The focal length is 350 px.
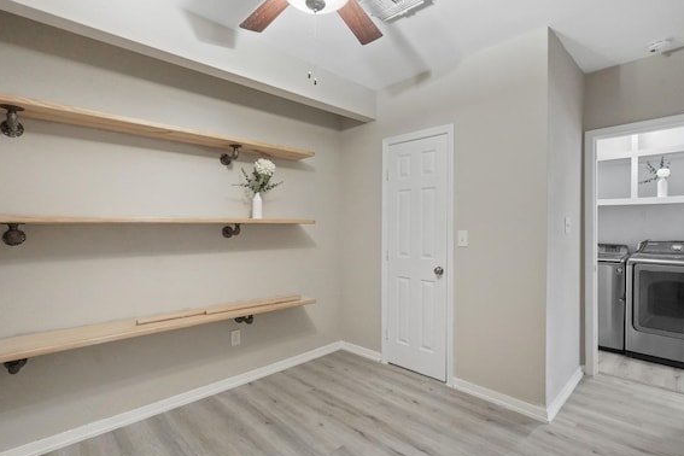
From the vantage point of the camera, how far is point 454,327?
282 cm

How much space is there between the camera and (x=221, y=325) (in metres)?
2.82

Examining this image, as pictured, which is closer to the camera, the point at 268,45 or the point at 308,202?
the point at 268,45

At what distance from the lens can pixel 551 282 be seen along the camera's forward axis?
2422 mm

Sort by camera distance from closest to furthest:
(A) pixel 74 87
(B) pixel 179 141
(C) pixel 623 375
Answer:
(A) pixel 74 87
(B) pixel 179 141
(C) pixel 623 375

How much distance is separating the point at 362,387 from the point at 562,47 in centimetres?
306

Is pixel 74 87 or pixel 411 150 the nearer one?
pixel 74 87

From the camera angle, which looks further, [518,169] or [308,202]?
[308,202]

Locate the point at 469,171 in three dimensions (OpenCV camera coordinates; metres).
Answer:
(1.01, -0.44, 2.74)

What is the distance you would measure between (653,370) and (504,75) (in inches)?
117

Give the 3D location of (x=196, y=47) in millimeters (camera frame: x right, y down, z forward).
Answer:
(-954, -1181, 2271)

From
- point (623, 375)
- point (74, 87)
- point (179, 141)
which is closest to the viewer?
point (74, 87)

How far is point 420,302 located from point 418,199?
3.00 feet

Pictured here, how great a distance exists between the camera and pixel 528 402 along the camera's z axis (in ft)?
7.88

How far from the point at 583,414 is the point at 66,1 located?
403 centimetres

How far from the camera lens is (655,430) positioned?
2.22m

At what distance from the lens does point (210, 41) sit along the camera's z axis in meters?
2.33

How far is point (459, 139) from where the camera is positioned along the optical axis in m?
2.81

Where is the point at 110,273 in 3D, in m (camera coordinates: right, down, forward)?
(-1.52, 0.30, 2.29)

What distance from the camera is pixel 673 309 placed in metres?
3.24

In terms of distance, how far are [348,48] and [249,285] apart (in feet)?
6.88

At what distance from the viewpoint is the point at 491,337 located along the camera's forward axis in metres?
2.60

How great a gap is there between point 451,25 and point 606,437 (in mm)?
2840
